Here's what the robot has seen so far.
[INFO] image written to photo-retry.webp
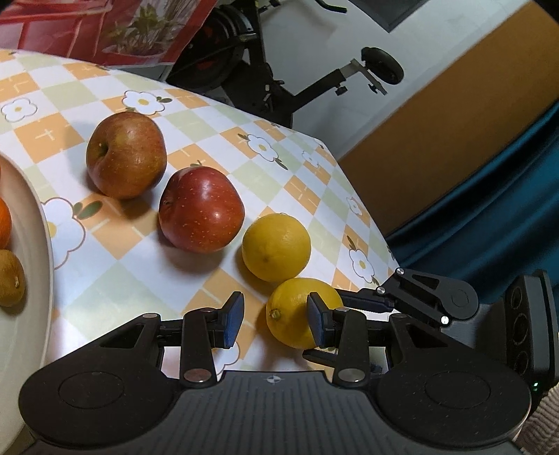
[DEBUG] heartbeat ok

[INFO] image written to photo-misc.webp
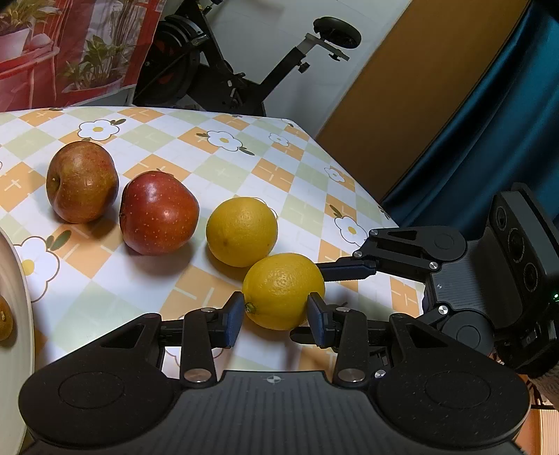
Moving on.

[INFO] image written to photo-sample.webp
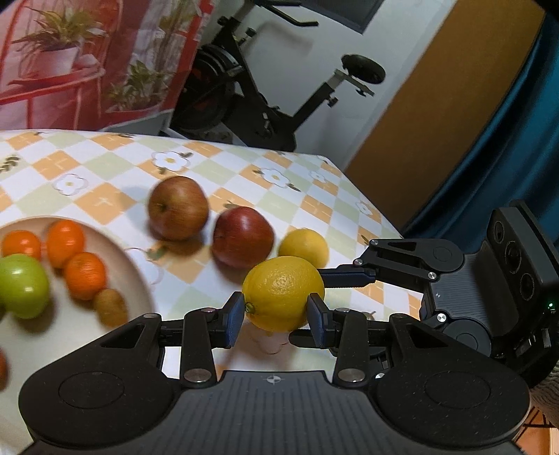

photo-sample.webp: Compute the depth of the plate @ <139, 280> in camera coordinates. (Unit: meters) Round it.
0.18 m
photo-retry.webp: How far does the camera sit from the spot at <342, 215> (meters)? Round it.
0.40 m
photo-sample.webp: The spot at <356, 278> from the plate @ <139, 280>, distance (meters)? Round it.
0.17 m
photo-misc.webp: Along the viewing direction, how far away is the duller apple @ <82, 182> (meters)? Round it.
0.14 m
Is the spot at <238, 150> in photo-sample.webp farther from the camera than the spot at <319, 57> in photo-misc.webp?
no
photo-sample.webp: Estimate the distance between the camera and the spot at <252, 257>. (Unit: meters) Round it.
0.23 m
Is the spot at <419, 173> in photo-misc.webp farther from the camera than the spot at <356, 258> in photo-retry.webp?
yes
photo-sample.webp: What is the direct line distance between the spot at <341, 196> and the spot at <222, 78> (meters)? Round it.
0.95 m
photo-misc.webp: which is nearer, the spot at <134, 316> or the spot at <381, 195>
the spot at <134, 316>
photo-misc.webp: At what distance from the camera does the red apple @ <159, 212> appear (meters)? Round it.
0.15 m
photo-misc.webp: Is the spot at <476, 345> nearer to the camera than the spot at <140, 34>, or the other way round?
the spot at <476, 345>
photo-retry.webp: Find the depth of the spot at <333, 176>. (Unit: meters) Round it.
0.48 m
